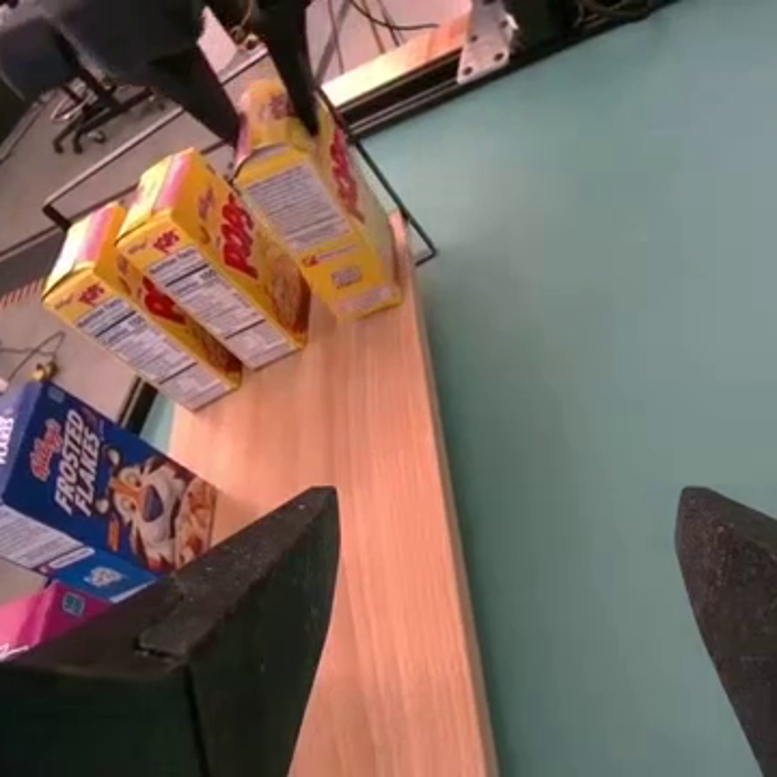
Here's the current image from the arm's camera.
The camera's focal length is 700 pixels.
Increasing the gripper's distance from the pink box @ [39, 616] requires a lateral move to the right.
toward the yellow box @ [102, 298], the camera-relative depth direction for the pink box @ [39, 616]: farther
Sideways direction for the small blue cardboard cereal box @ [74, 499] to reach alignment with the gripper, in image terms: right.
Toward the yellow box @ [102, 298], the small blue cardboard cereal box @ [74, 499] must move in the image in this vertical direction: up.
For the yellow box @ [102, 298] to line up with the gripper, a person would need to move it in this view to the right.
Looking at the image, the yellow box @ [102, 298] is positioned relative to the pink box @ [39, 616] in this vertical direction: up.
